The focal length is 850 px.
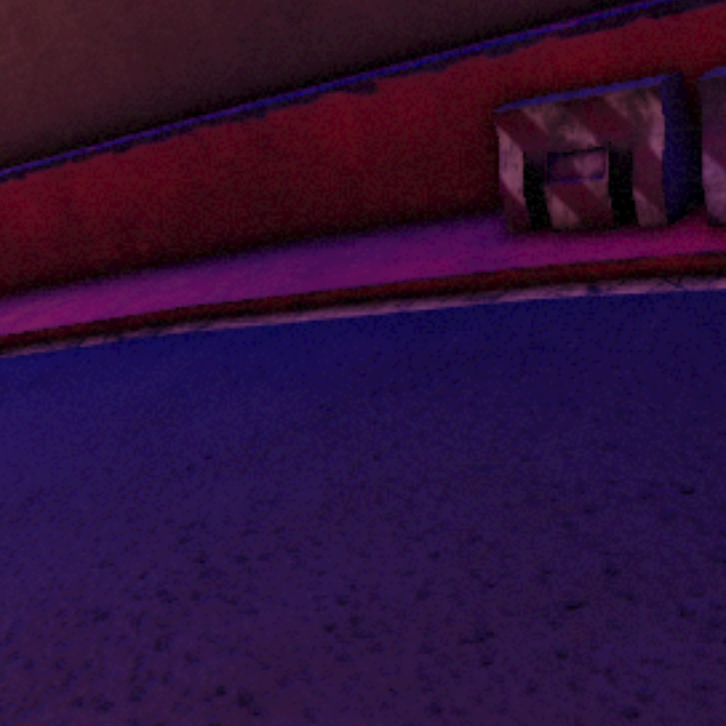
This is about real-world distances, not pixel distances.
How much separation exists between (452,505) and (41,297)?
26.6ft

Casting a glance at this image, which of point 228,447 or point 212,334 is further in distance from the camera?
point 212,334

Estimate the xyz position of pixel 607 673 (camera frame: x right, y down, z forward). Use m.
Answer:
(0.75, 0.96, 2.45)

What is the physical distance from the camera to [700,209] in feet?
19.4

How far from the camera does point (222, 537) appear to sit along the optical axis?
417cm

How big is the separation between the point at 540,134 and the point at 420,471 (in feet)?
11.1

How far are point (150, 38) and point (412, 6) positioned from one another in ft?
9.83

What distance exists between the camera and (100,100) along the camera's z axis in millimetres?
10363

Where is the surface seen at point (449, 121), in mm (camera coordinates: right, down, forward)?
(808, -2011, 7678)

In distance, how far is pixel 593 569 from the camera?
2.93 metres

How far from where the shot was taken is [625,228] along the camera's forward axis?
6.07m

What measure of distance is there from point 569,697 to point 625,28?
18.1 ft

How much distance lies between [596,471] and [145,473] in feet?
9.20

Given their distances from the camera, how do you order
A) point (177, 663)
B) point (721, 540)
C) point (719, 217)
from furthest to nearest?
point (719, 217) > point (177, 663) > point (721, 540)

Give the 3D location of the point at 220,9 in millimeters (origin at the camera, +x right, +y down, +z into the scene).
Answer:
(-1231, -3275, 9176)

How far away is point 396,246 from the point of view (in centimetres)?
769

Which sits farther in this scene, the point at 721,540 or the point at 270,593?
the point at 270,593

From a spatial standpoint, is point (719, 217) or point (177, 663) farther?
point (719, 217)

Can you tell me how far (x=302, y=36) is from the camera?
8813 mm

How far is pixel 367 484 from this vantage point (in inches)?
164

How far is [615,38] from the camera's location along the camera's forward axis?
6.59 meters

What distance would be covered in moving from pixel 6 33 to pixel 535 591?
9621 millimetres

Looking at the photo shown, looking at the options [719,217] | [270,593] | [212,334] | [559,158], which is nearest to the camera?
[270,593]
